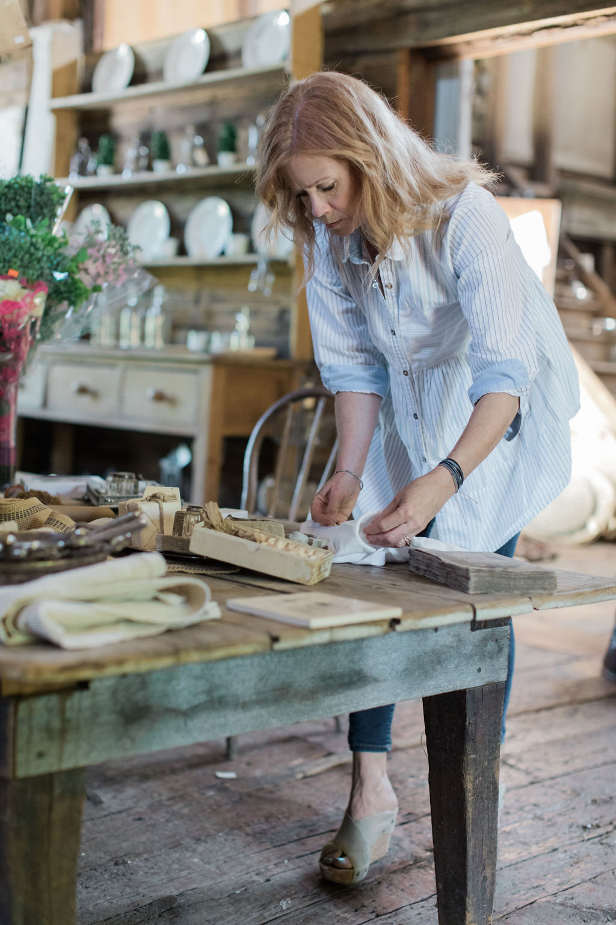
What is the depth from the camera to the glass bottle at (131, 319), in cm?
417.6
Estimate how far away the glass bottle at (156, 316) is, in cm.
415.2
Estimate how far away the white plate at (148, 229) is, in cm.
439.1
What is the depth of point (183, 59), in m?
4.17
